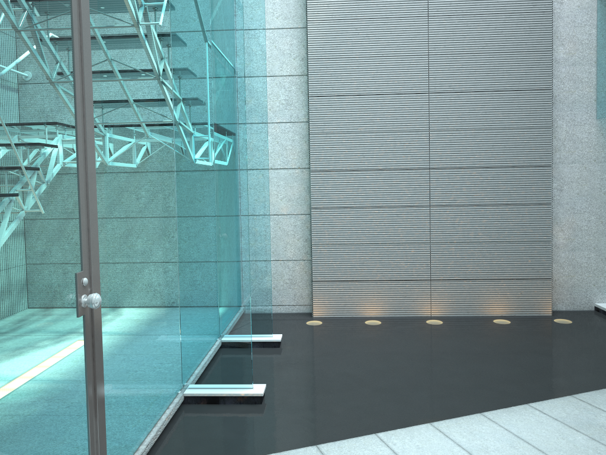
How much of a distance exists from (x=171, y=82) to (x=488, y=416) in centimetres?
223

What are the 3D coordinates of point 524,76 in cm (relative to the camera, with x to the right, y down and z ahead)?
(180, -108, 427)

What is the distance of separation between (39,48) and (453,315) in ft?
12.4

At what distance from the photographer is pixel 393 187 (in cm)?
437

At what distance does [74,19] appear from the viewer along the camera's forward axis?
168 cm

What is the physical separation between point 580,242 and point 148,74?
386 cm

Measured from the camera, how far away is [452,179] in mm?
4343

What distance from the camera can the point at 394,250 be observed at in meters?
4.40

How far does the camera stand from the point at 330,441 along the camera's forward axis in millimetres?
2306

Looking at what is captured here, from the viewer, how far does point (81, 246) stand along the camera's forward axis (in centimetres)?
171

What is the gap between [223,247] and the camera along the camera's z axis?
8.99 feet

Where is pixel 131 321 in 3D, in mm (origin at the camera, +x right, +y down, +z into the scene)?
(-690, 452, 2104)

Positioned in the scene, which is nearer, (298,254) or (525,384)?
(525,384)

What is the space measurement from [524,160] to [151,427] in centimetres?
347

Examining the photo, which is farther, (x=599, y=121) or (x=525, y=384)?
(x=599, y=121)

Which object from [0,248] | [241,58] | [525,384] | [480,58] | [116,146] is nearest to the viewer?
[0,248]

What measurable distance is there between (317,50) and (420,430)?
3.11m

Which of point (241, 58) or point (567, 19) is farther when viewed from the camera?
point (567, 19)

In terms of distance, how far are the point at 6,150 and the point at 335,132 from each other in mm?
3267

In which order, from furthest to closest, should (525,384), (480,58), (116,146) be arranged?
(480,58)
(525,384)
(116,146)

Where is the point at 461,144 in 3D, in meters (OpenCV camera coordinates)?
(1.31, -0.53, 4.33)

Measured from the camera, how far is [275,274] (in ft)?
15.3

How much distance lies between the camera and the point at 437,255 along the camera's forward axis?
4389mm
